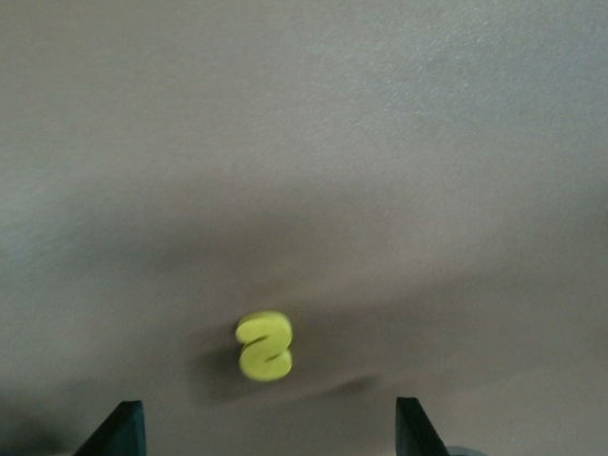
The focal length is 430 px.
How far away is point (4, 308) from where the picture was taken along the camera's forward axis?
157 millimetres

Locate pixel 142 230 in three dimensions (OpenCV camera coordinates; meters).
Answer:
(-0.059, 0.001, 0.156)

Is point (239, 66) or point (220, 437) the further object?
point (220, 437)

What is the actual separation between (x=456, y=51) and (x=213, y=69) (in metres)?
0.085

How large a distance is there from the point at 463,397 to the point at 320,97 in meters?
0.132

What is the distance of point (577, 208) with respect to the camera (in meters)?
0.162

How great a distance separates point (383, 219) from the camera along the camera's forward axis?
16.0 centimetres

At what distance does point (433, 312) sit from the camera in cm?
16.6

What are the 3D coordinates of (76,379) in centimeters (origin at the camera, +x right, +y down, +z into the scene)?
(-9.0, 6.0, 16.3)

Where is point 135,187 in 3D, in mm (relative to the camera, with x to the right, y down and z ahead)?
(-61, -15, 153)

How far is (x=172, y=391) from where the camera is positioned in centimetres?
16.6

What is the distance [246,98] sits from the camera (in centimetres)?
15.1

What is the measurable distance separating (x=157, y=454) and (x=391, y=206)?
13.8cm

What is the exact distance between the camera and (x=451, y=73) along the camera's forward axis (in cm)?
15.3

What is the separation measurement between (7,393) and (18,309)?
36mm

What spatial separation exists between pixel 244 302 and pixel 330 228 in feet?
0.142

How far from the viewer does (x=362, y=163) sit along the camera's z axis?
0.512 feet

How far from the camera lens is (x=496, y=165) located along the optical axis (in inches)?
6.24

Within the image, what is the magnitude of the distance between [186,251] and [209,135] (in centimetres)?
4.3
